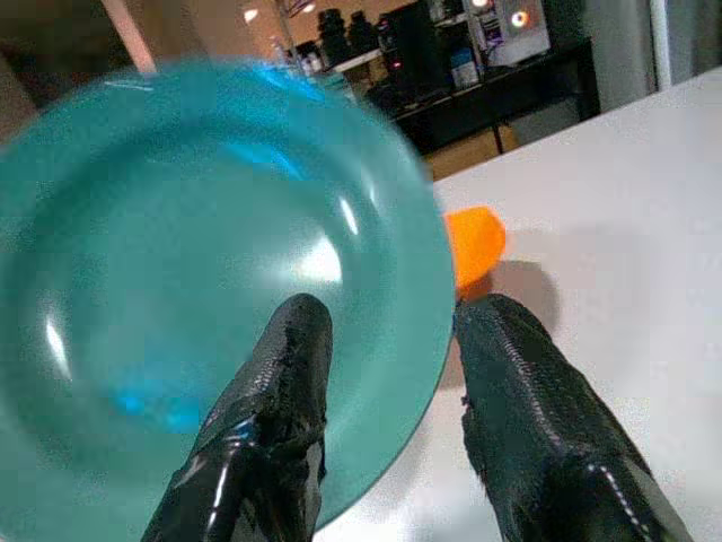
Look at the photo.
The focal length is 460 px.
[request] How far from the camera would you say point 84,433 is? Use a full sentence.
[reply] The depth at point 84,433 is 163 millimeters.
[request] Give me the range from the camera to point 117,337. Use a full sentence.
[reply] The camera is separated from point 117,337 by 178 millimeters.
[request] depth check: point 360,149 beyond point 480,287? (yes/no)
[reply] no
